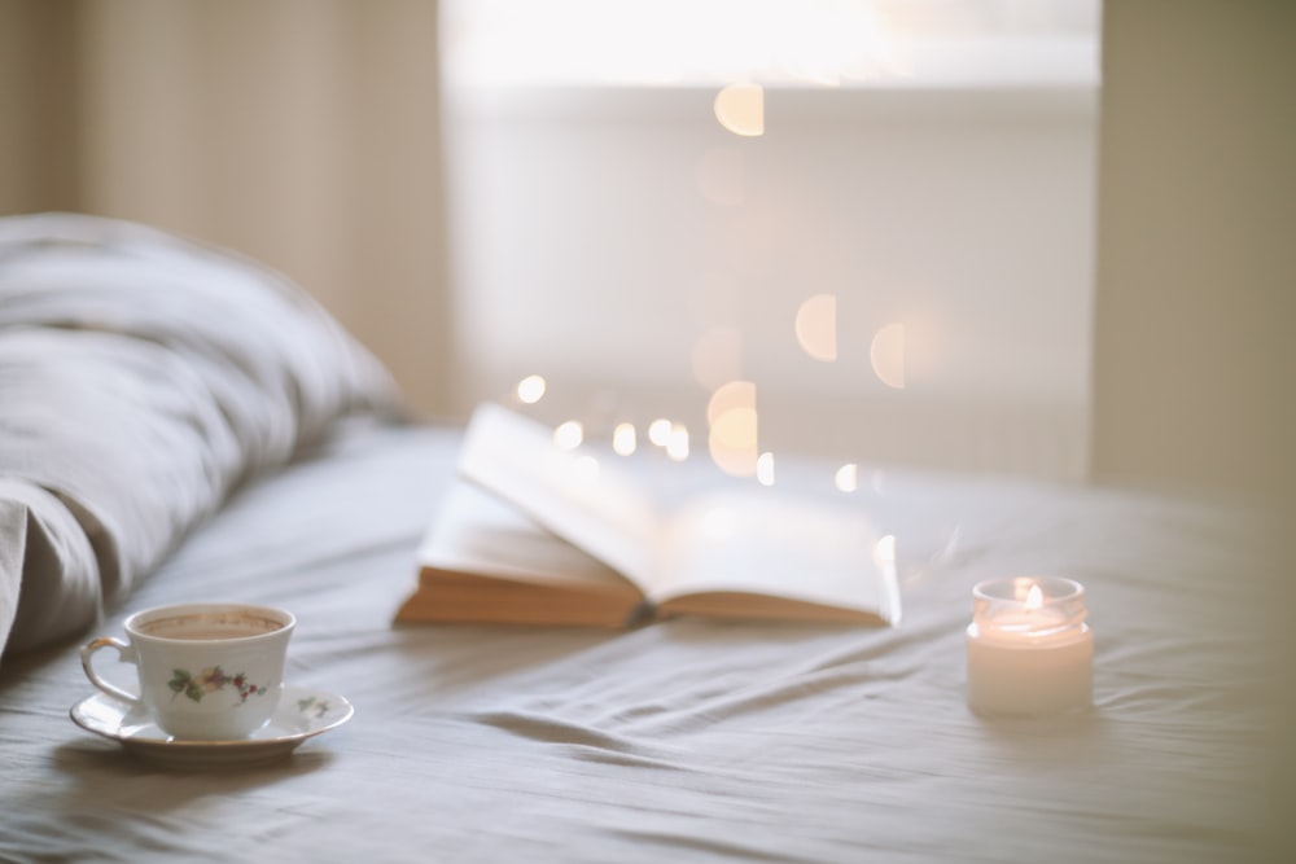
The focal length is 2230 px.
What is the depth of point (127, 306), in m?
1.53
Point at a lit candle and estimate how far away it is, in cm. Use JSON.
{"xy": [1029, 647], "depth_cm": 111.1}
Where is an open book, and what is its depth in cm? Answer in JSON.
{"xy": [634, 544], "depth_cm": 138.2}
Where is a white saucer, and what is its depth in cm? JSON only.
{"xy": [215, 754], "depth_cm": 104.3}
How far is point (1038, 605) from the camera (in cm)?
113.5
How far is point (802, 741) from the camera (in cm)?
109.2
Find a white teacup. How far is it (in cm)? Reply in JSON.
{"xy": [202, 666], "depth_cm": 103.8}
